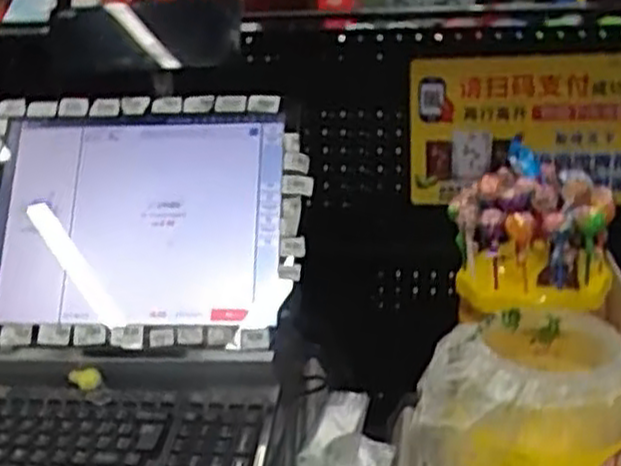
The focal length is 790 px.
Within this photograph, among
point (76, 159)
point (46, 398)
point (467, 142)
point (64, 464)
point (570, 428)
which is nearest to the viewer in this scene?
point (570, 428)

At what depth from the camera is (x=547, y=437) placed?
0.63 m

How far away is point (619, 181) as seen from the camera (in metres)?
0.97

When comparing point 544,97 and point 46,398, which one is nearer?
point 46,398

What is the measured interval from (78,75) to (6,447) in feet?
1.71

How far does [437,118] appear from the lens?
1.07m

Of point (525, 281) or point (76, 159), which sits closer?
point (525, 281)

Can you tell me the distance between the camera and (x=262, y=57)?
1.29 m

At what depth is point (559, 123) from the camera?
3.164 ft

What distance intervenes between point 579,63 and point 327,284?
490 mm

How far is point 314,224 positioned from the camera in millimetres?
1118

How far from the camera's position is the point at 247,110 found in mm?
894

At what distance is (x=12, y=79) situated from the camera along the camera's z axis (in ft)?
3.83

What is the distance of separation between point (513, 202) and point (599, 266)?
10.1 centimetres

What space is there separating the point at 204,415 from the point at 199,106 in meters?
0.35

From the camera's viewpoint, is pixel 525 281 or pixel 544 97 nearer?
pixel 525 281

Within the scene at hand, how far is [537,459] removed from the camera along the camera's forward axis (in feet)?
2.05

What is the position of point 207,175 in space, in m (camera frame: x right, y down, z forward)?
(-0.111, -0.062, 0.853)

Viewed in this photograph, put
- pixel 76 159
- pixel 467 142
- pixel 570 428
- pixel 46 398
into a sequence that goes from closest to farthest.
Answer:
pixel 570 428, pixel 46 398, pixel 76 159, pixel 467 142

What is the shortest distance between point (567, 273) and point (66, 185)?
0.55 meters

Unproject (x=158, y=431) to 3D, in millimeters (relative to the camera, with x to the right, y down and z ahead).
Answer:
(-141, 185, 735)

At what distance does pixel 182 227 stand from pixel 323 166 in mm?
355

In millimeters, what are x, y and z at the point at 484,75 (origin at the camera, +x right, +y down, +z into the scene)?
(215, -195, 980)
